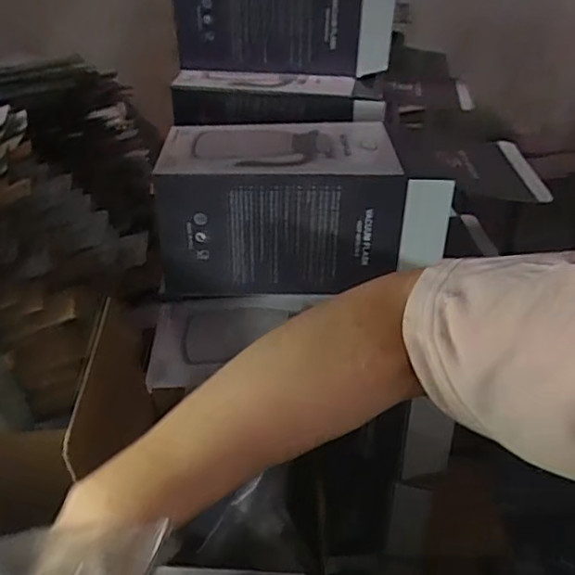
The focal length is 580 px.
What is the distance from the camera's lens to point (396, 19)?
1.024m

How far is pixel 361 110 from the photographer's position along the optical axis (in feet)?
2.737

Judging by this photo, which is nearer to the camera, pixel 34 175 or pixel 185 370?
pixel 185 370

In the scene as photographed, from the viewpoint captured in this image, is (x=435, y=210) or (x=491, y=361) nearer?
(x=491, y=361)

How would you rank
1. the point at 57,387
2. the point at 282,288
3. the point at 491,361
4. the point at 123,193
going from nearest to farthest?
the point at 491,361 < the point at 57,387 < the point at 282,288 < the point at 123,193

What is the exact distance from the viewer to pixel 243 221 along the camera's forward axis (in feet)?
2.038

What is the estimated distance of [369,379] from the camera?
325mm

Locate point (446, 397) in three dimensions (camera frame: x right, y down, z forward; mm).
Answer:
(90, 63, 330)

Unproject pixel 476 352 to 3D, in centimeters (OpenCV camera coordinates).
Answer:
(9.7, 3.4, 29.9)

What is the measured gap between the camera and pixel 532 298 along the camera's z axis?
0.930 ft

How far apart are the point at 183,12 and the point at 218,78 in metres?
0.112

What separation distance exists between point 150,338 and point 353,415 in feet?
1.335

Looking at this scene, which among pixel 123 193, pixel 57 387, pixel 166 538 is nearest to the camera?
pixel 166 538

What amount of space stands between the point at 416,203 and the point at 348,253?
92 mm

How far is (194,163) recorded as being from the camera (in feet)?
2.005

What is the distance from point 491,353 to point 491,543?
548 mm

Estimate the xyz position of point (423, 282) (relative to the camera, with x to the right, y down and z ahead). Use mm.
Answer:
(77, -3, 330)

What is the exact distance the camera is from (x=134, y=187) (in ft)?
3.103

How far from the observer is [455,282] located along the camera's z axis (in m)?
0.318

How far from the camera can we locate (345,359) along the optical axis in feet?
1.033

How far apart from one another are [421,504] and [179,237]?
0.421 meters

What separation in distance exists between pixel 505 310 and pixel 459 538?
0.545 m
